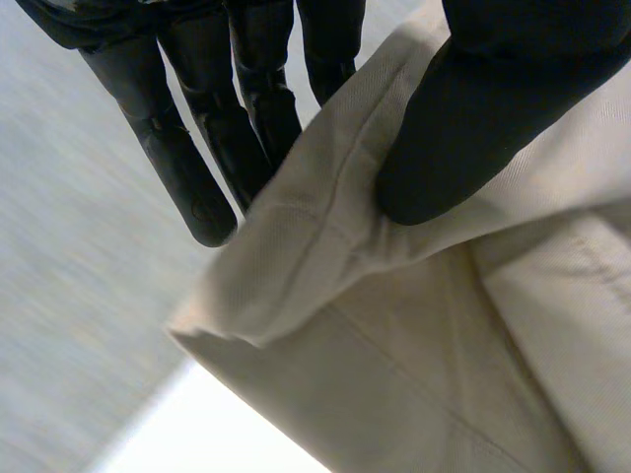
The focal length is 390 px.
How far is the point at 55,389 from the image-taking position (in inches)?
22.01

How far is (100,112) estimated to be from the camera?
56.3cm

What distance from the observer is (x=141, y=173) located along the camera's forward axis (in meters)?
0.595

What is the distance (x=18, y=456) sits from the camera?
1.786 feet

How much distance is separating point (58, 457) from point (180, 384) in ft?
0.793

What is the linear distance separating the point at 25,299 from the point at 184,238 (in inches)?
9.07

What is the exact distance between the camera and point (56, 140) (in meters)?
0.539

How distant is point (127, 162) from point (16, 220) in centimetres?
16.5

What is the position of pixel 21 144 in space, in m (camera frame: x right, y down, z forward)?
(-0.401, -0.130, 0.520)

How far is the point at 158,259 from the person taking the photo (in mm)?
615

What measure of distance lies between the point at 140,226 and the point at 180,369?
22.6cm

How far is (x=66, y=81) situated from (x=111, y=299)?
0.320 metres

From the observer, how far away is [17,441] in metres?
0.542

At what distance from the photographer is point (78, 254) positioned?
561mm

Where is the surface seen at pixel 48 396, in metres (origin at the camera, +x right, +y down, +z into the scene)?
(-0.388, 0.228, 0.556)

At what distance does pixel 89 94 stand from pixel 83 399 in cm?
45.3

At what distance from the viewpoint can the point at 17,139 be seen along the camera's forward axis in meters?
0.517

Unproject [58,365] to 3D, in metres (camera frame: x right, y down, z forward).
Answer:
(-0.376, 0.183, 0.559)
